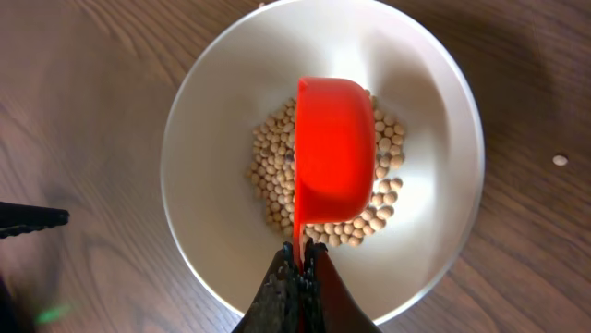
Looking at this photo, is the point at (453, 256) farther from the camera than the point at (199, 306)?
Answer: no
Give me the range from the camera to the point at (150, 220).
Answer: 31.9 centimetres or so.
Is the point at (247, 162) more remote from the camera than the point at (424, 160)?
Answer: yes
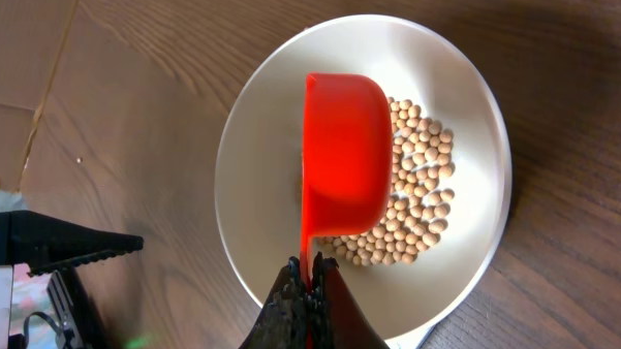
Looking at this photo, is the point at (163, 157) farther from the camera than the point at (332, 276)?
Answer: yes
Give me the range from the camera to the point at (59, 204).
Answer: 63.2 centimetres or so.
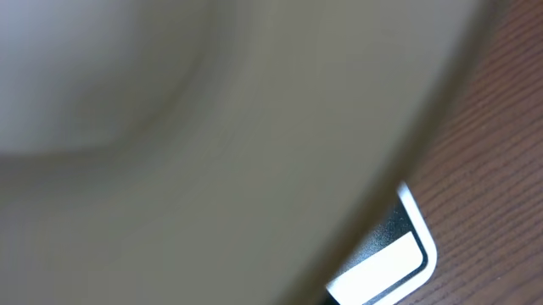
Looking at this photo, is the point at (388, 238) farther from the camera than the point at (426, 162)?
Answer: no
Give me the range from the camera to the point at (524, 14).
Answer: 13.6 centimetres or so.
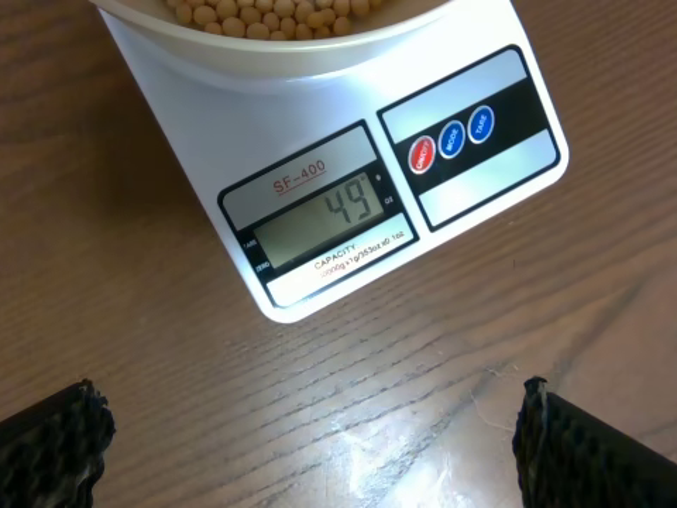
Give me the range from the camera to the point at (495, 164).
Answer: 20.0 centimetres or so.
